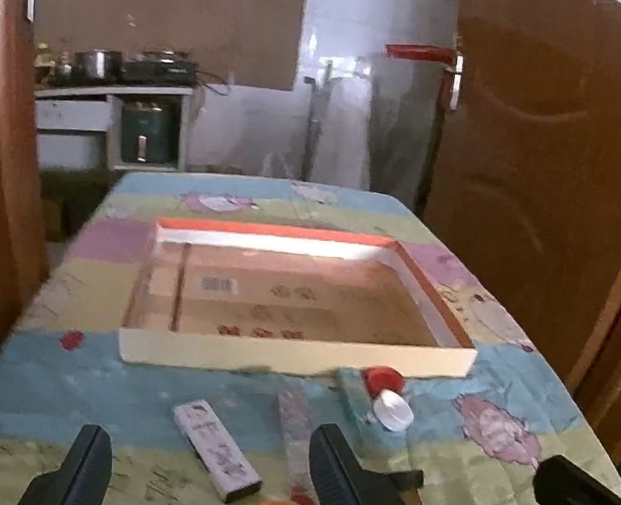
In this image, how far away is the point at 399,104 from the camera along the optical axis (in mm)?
1863

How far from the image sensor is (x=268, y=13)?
205.3 centimetres

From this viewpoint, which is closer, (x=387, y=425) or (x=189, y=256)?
(x=387, y=425)

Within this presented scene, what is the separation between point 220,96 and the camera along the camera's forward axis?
2138 mm

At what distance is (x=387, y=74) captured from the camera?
2190mm

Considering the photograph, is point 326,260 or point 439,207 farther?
point 439,207

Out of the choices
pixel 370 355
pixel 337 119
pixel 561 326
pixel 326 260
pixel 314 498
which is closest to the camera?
pixel 314 498

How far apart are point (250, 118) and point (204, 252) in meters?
1.88

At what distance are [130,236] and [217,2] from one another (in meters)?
1.97

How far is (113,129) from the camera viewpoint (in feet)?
5.62

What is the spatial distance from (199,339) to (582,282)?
2.253ft

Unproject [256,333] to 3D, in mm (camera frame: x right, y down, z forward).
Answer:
(-46, 70, 370)

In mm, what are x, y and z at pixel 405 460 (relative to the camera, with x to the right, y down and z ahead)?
(72, 139, 273)

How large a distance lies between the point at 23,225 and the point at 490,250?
97.1cm

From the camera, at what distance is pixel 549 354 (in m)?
0.73

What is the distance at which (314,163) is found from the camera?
1776 mm

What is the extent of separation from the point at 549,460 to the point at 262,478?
174 millimetres

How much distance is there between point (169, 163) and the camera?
187.7 cm

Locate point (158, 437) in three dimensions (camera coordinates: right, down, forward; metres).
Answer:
(-0.094, 0.117, 0.246)

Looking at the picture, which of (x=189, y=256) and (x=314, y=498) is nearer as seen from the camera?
(x=314, y=498)

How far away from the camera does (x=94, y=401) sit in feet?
0.85

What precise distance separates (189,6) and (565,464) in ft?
7.79

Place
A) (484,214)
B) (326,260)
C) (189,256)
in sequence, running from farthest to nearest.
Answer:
1. (484,214)
2. (326,260)
3. (189,256)
